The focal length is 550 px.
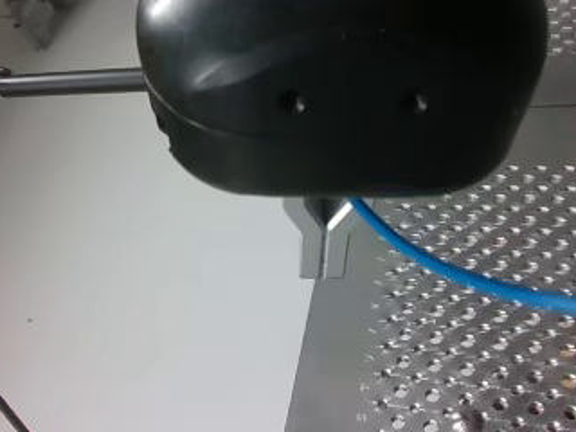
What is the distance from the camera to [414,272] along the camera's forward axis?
0.404m

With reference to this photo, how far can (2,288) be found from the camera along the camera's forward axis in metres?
1.374

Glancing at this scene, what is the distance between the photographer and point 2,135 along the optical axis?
1771 millimetres

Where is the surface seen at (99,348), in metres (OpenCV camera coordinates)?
(-0.414, 0.291, 1.195)

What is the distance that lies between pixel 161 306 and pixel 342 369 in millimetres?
903

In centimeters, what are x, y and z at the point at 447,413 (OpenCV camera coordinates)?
(10.0, 12.4, 34.2)

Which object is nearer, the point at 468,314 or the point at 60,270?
the point at 468,314

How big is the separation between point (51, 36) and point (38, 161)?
2.393 feet

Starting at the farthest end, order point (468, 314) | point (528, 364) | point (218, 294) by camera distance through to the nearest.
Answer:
point (218, 294), point (468, 314), point (528, 364)

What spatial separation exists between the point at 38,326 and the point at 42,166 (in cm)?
55.9

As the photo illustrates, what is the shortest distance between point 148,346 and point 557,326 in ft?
3.134

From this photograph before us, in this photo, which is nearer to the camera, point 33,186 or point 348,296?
point 348,296

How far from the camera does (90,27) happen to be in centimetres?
210.2

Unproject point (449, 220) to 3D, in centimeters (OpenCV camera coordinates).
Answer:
(12.4, 0.4, 42.4)

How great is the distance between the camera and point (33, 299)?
4.353ft

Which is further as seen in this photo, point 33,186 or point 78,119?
point 78,119

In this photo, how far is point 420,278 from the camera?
1.313 ft

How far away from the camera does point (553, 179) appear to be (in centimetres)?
42.6

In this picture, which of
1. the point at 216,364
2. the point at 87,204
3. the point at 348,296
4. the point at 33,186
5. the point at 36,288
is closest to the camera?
the point at 348,296

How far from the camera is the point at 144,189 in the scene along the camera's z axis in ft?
4.772

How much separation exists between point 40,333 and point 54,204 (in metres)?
0.403

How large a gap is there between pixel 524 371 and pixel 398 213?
0.151 meters

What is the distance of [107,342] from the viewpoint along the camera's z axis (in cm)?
119.8
